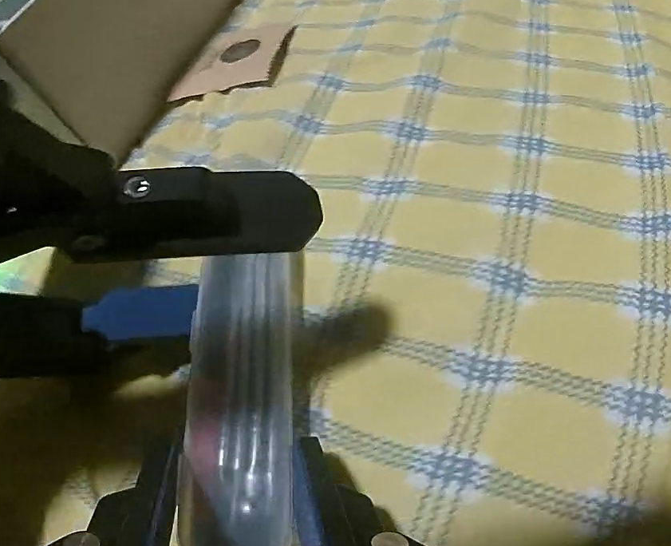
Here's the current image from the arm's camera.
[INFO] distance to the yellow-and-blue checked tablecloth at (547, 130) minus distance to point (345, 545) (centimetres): 9.3
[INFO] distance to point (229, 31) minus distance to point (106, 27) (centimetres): 6.8
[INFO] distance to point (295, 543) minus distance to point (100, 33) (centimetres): -9.1
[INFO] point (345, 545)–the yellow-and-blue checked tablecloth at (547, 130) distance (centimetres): 15.8
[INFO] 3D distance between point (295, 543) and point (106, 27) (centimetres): 24.3
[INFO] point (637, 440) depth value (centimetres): 10.5
